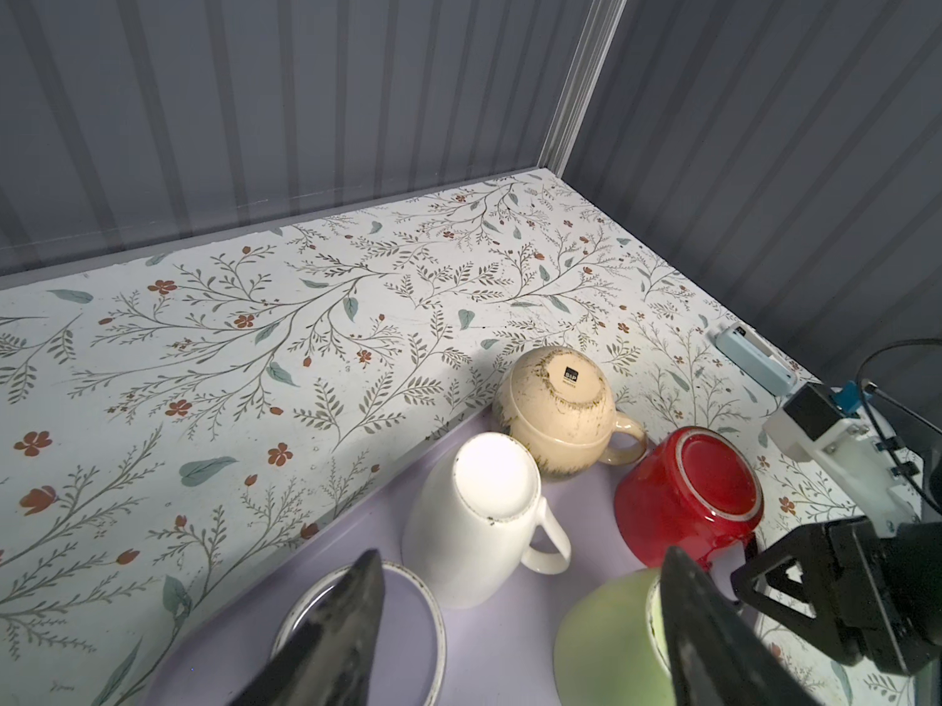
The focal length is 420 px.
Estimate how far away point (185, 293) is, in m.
0.377
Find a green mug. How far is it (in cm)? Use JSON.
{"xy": [610, 644], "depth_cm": 23.9}
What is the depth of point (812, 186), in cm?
57.4
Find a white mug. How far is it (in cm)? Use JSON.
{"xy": [480, 509], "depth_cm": 22.8}
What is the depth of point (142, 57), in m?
0.337
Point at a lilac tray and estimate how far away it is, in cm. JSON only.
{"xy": [502, 634], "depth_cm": 28.2}
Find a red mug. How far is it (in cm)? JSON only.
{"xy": [689, 498], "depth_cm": 30.1}
